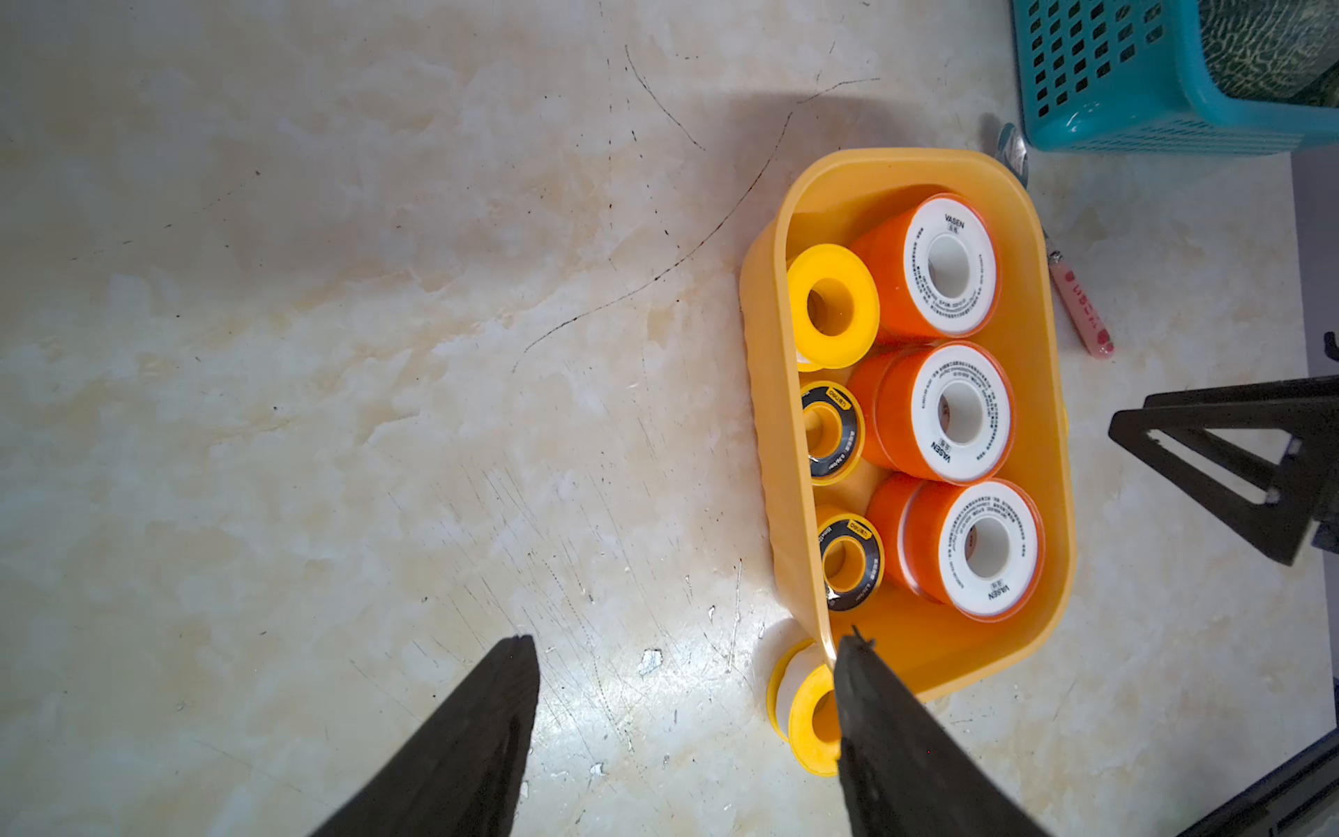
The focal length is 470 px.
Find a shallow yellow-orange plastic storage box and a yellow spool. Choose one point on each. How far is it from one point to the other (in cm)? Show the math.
Shallow yellow-orange plastic storage box: at (941, 649), depth ≈ 24.9 cm
Yellow spool: at (834, 294), depth ≈ 24.0 cm
Offset in the image plane ≈ 18.5 cm
Depth offset = 24.9 − 24.0 = 0.9 cm
Straight-line distance = √(offset in the image plane² + depth offset²) = √(18.5² + 0.9²) = 18.5 cm
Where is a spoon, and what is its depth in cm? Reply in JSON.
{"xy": [1011, 149], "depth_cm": 30.9}
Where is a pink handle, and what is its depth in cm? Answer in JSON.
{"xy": [1085, 318], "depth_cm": 33.1}
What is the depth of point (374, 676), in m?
0.21
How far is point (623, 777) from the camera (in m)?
0.24
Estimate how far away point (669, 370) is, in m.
0.25
